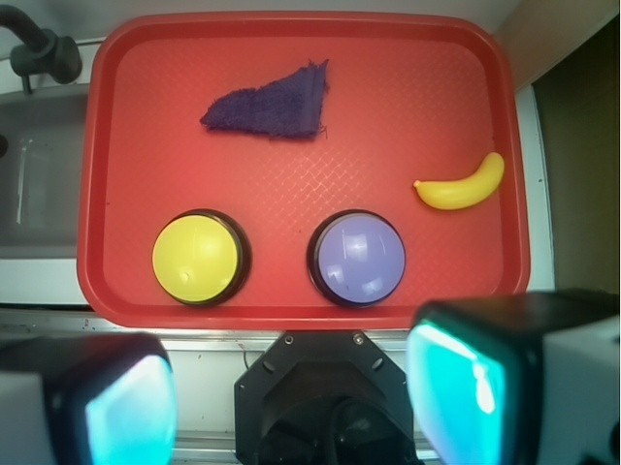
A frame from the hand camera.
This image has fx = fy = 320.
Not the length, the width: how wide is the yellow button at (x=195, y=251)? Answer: 6.8 centimeters
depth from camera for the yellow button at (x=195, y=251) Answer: 24.9 centimeters
